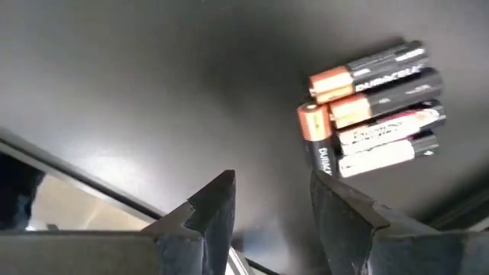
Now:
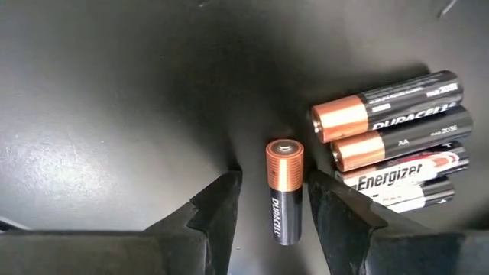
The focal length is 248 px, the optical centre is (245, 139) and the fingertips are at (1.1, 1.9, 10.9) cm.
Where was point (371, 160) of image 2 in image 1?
[361, 117]
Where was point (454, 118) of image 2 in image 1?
[426, 78]
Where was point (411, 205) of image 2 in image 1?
[403, 157]
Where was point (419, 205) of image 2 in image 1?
[410, 157]
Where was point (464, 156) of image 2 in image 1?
[442, 112]
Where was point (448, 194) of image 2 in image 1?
[433, 146]
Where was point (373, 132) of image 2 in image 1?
[358, 94]
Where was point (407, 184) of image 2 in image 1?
[395, 138]
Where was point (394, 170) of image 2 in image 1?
[383, 126]
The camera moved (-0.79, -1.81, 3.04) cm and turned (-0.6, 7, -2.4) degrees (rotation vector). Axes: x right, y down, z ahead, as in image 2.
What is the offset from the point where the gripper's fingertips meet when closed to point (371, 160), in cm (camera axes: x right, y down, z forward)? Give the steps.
Same point in image 1: (361, 117)
Lens distortion: small
With the camera's turn undone = (361, 117) rotated by (0.6, -7, 2.4) degrees = (327, 120)
Shift in x = 327 - 371 = -44 px
Pixels from centre = 327 - 245 = 82 px
Depth = (focal length * move right - pixels from centre * move ahead) / shift = (248 * (-0.79) - 82 * 3.04) / (-44) = (-195.92 - 249.28) / (-44) = -445.2 / (-44) = 10.1 cm
Right of the camera = (x - centre x) * depth / focal length = (371 - 245) * 10.1 / 248 = 5.1 cm
Down from the camera = (y - centre y) * depth / focal length = (160 - 139) * 10.1 / 248 = 0.9 cm
Offset = (right, down, depth) - fingertips = (5.1, 0.9, 10.1) - (1.1, 1.9, 10.9) = (4.0, -1.0, -0.8) cm
Would the fingertips close on that exact spot? maybe
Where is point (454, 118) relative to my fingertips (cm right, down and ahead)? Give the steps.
Same point in image 1: (426, 78)
Lens distortion: small
With the camera's turn undone = (426, 78) rotated by (0.6, -7, 2.4) degrees = (386, 86)
Shift in x = 386 - 454 = -68 px
Pixels from centre = 386 - 245 = 141 px
Depth = (focal length * move right - pixels from centre * move ahead) / shift = (248 * (-0.79) - 141 * 3.04) / (-68) = (-195.92 - 428.64) / (-68) = -624.56 / (-68) = 9.2 cm
Right of the camera = (x - centre x) * depth / focal length = (454 - 245) * 9.2 / 248 = 7.8 cm
Down from the camera = (y - centre y) * depth / focal length = (118 - 139) * 9.2 / 248 = -0.8 cm
Offset = (right, down, depth) - fingertips = (7.8, -0.8, 9.2) - (1.1, 1.9, 10.9) = (6.7, -2.7, -1.7) cm
Would the fingertips close on that exact spot? no
